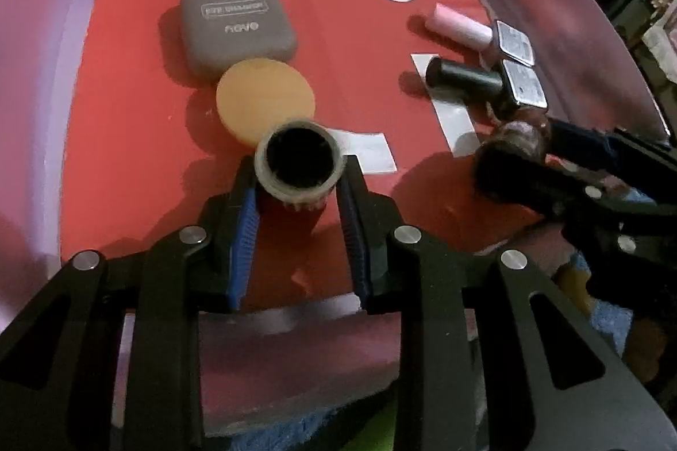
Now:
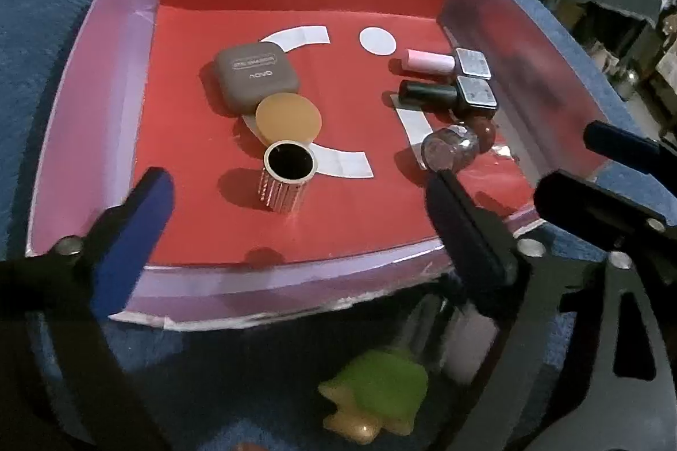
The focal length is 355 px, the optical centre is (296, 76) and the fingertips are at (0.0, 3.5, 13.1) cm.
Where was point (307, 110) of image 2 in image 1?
[293, 84]
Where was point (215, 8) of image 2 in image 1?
out of view
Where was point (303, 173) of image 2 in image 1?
[320, 177]
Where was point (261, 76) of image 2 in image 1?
[242, 29]
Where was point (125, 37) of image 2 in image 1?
out of view
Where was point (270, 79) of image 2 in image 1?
[255, 35]
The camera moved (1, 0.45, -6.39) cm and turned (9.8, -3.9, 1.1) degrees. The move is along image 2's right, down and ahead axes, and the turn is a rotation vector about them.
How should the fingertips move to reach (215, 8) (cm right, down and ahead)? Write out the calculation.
In image 1: out of view, so can't triangulate
Estimated depth ≈ 27.7 cm
Right of the camera ≈ -6.5 cm
Down from the camera ≈ -5.4 cm
Offset = (right, down, depth) - fingertips = (-6.5, -5.4, 27.7) - (0.0, 3.5, 13.1) = (-6.5, -8.9, 14.6) cm
If I closed now, would that point be between the fingertips? no
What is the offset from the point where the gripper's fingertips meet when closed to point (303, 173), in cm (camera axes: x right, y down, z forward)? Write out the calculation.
In image 1: (320, 177)
Lens distortion: small
Corrected for the turn = (320, 177) rotated by (-9.8, 3.9, -1.1) degrees = (350, 247)
Shift in y = 247 - 173 = 74 px
Pixels from centre = 247 - 76 = 171 px
Depth = (focal length * move down - pixels from centre * move ahead) / shift = (355 * 0.45 - 171 * (-6.39)) / 74 = (159.75 - (-1092.69)) / 74 = 1252.44 / 74 = 16.9 cm
Right of the camera = (x - centre x) * depth / focal length = (303 - 296) * 16.9 / 355 = 0.3 cm
Down from the camera = (y - centre y) * depth / focal length = (173 - 76) * 16.9 / 355 = 4.6 cm
Offset = (right, down, depth) - fingertips = (0.3, 4.6, 16.9) - (0.0, 3.5, 13.1) = (0.3, 1.1, 3.8) cm
If I closed now, would that point be between the fingertips? no
